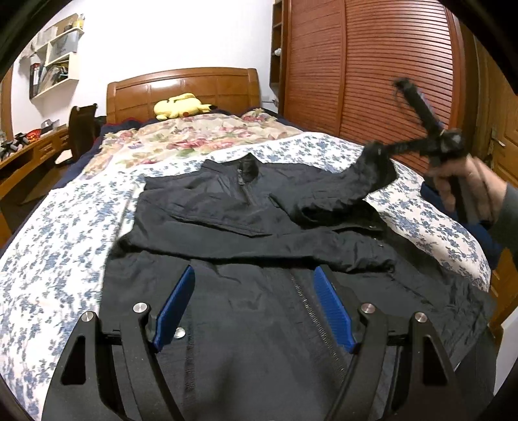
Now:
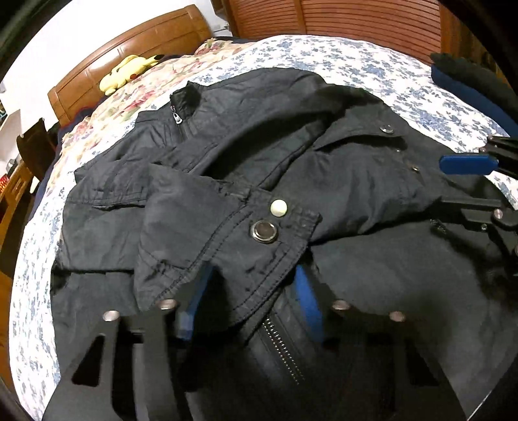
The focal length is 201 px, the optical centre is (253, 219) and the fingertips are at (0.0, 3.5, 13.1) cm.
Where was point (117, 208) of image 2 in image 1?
[199, 224]
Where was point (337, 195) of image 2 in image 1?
[338, 252]
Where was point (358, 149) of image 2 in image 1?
[353, 234]
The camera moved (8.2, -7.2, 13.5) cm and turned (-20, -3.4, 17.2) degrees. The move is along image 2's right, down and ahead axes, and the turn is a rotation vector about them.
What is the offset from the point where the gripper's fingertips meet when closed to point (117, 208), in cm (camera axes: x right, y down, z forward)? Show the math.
Match in image 1: (199, 224)
Lens distortion: too large to triangulate
Depth ≈ 20.9 cm
Right of the camera ≈ -17.1 cm
Down from the camera ≈ -1.3 cm
From the fingertips = (right, down, depth) − fingertips = (-17.1, -1.3, 20.9) − (0.0, 3.5, 13.1) = (-17.1, -4.8, 7.8) cm
Between the fingers? no
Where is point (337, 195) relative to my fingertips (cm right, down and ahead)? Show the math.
Match in image 1: (338, 252)
Lens distortion: too large to triangulate
Depth ≈ 13.8 cm
Right of the camera ≈ 6.2 cm
Down from the camera ≈ -1.8 cm
From the fingertips = (right, down, depth) − fingertips = (6.2, -1.8, 13.8) − (0.0, 3.5, 13.1) = (6.2, -5.3, 0.7) cm
Between the fingers? no
